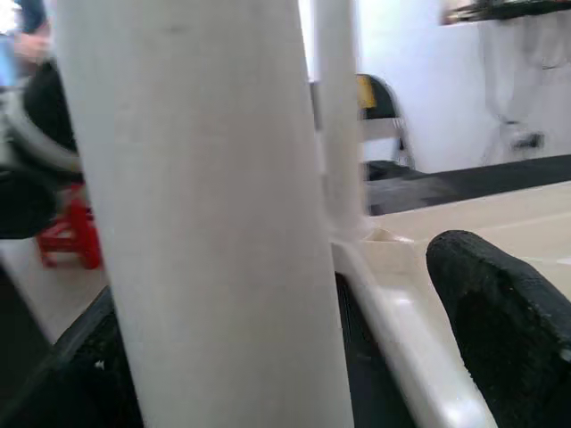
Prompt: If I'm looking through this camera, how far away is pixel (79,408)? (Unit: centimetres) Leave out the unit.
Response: 5.9

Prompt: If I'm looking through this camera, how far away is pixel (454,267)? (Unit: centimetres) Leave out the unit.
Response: 8.3

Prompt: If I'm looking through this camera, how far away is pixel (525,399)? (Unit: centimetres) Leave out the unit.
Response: 6.2

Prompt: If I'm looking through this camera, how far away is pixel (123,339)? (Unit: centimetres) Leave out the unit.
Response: 6.2

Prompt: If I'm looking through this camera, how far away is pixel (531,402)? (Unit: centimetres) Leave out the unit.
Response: 6.1

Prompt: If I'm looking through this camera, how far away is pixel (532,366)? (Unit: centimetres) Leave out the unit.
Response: 5.9

